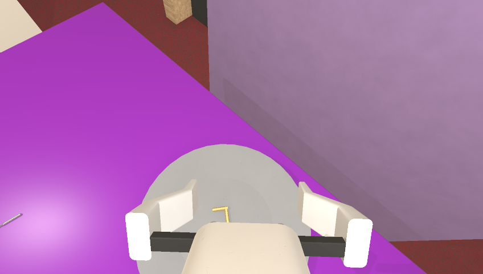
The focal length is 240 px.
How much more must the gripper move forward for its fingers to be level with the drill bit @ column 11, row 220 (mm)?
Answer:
133 millimeters
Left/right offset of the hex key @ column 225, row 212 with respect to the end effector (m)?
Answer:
left 0.035 meters
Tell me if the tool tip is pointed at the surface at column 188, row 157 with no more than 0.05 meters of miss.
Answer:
no
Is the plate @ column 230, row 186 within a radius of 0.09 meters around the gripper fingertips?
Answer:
no
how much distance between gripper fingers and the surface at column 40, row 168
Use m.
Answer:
0.390 meters
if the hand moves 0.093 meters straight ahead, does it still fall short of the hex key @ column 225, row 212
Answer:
yes
